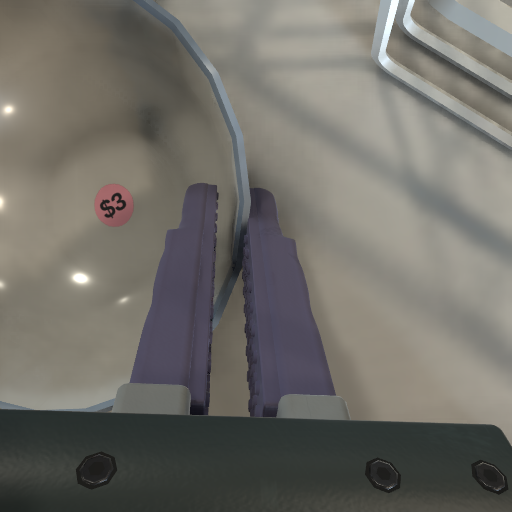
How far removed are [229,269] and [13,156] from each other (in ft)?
0.453

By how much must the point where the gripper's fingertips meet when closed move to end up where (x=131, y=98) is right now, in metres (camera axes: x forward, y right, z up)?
(0.030, -0.046, 0.052)

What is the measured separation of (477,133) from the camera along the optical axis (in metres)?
0.186

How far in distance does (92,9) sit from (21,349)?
5.61 inches

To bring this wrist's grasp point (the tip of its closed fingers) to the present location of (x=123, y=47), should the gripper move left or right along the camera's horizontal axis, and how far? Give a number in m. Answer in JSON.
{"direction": "left", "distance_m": 0.044}

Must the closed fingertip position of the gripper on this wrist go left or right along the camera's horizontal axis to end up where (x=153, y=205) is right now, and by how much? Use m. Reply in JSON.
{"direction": "left", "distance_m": 0.040}

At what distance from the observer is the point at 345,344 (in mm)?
205

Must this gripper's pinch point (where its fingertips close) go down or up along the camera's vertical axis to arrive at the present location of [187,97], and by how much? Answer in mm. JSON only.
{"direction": "up", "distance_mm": 46}

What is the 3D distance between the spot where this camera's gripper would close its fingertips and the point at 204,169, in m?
0.033

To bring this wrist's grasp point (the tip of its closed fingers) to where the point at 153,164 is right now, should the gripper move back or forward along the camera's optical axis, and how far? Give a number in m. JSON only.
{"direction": "forward", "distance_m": 0.044}

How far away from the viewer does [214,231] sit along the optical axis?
0.131 m

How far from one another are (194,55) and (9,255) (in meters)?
0.141

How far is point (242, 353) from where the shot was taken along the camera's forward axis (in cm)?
21.6

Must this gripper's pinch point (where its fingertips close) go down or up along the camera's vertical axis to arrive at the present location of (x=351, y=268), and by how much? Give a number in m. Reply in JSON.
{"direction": "down", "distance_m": 0.025}

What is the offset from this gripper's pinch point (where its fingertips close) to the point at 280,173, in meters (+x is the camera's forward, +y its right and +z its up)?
(0.037, 0.022, 0.019)

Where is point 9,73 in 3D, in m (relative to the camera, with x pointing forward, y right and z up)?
(0.191, -0.108, 0.080)

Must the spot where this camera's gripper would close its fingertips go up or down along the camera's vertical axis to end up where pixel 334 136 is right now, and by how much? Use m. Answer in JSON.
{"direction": "up", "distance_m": 0.035}

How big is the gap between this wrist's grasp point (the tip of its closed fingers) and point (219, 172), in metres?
0.022

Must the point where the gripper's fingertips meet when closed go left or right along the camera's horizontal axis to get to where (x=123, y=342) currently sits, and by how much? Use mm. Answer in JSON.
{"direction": "left", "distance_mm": 49}

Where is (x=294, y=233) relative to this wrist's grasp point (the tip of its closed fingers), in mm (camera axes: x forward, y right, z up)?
(38, 28, -9)
